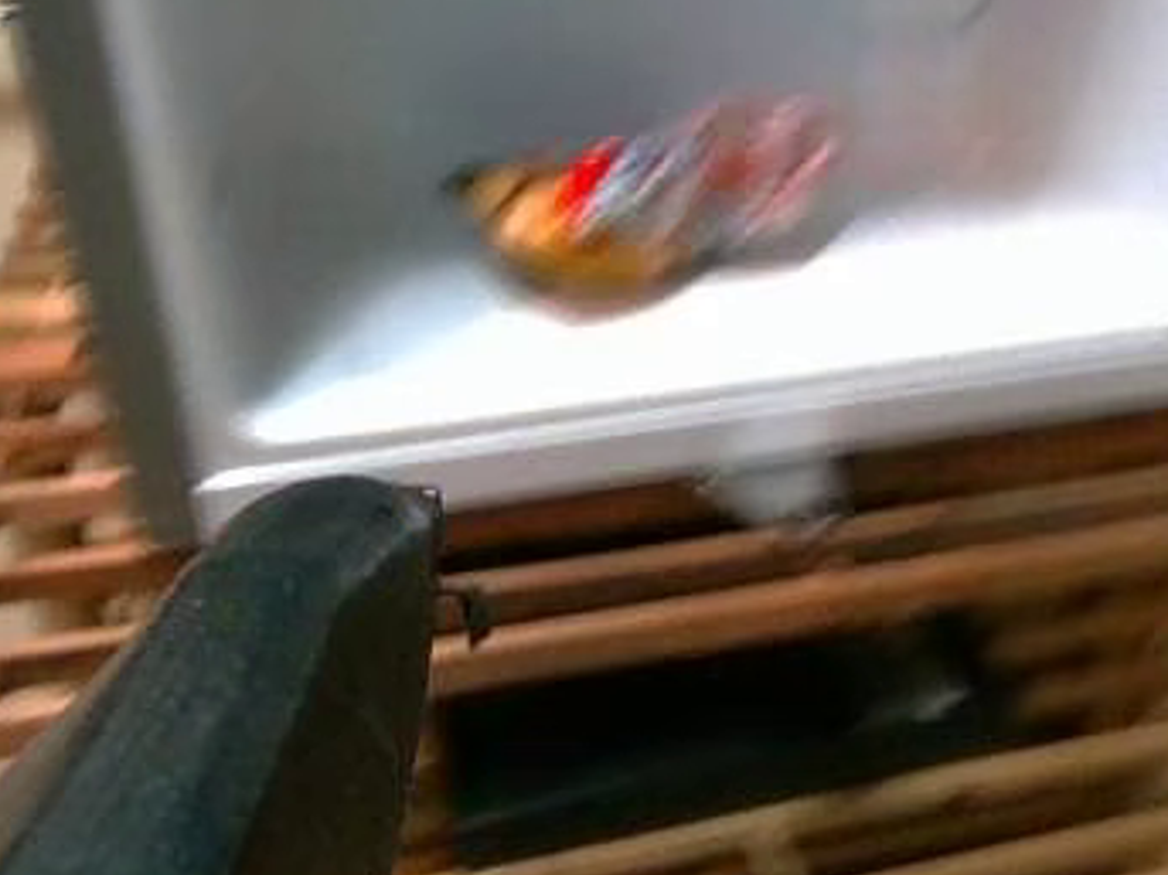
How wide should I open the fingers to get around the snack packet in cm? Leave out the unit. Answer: 5.5
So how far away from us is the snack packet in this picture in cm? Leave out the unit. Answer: 47.5
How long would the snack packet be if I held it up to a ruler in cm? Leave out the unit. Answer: 13.4
